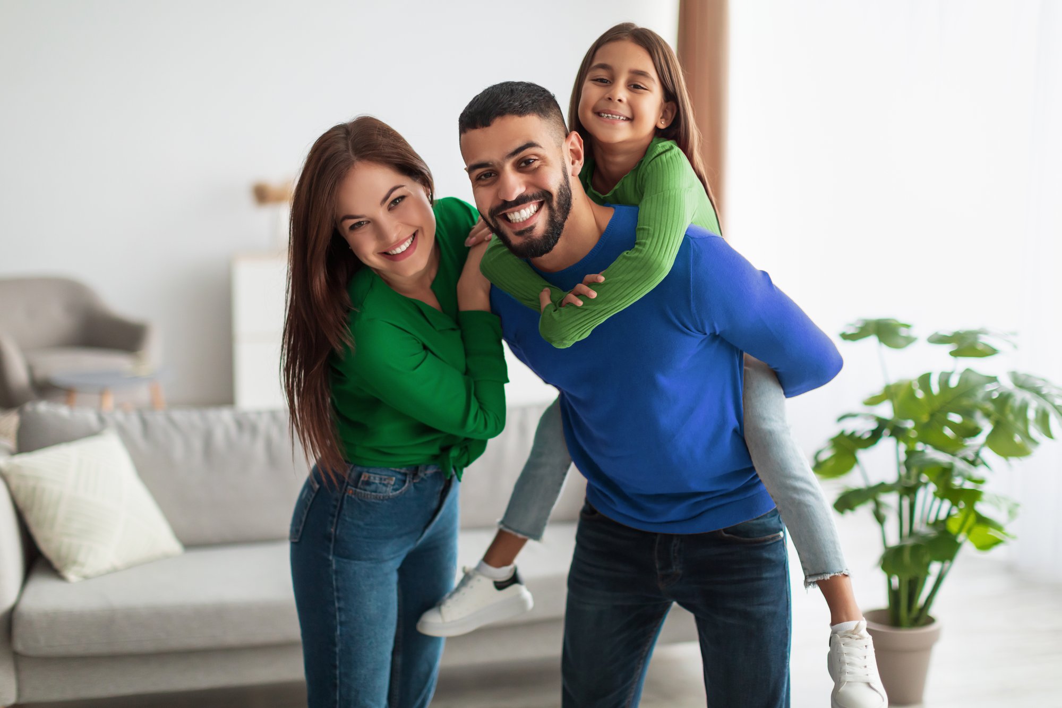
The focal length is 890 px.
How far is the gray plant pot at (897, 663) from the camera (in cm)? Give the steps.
Edges: (888, 611), (889, 703)
True size ~ 25.3 cm
Apparent size = sqrt((889 - 888)**2 + (703 - 611)**2) = 92 px
Depth = focal length * true size / apparent size = 890 * 25.3 / 92 = 244.8 cm
